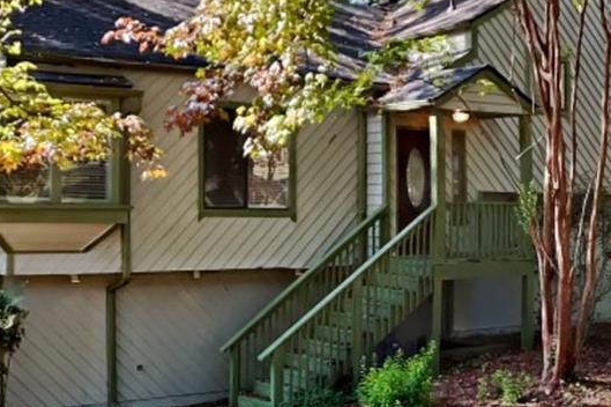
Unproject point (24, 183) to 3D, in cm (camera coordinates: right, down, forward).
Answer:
(-322, -24, 1095)

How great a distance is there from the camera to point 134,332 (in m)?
12.4

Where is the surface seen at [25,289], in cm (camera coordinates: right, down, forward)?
(-339, 104, 1167)

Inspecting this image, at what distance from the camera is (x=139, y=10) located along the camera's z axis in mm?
13116

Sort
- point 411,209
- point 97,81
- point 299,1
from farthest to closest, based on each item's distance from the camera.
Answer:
point 411,209
point 97,81
point 299,1

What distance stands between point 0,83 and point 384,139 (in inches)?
247

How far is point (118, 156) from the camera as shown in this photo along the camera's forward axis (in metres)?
11.4

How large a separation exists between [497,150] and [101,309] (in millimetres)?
6171

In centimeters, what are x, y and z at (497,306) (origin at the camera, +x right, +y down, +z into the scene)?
(302, 162, 1489)

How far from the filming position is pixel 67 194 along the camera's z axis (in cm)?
1118

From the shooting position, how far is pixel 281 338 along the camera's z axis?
37.0ft

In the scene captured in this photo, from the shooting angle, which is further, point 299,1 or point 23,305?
point 23,305

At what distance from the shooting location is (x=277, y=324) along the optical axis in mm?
12649

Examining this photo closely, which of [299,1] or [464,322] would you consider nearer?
[299,1]

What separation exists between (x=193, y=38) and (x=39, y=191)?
139 inches

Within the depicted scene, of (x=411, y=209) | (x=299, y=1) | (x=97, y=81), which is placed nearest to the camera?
(x=299, y=1)

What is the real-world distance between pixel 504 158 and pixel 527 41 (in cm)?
455

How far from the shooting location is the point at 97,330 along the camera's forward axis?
40.1ft

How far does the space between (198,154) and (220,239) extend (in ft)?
3.79

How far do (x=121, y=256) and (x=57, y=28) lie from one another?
2949 mm

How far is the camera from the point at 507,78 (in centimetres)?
1414

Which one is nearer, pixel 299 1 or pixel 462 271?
pixel 299 1

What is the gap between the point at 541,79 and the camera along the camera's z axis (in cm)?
917
